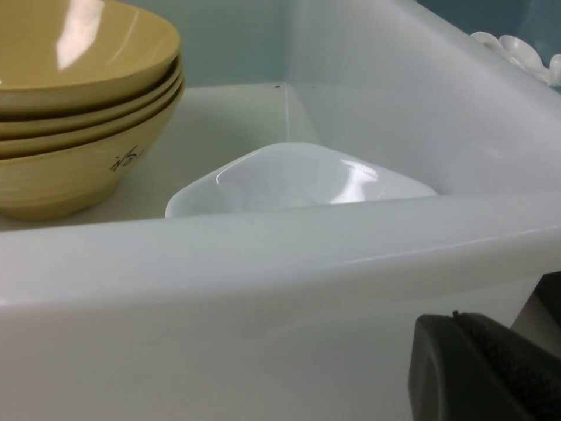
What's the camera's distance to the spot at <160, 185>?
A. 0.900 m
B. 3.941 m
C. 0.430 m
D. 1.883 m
C
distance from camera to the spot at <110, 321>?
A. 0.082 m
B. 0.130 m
B
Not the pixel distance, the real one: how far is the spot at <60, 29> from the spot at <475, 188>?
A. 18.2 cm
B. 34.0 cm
B
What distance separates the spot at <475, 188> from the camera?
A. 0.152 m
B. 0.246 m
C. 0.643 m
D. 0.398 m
B
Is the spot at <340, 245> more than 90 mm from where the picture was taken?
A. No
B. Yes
B
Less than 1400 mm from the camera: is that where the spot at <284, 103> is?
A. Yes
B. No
A
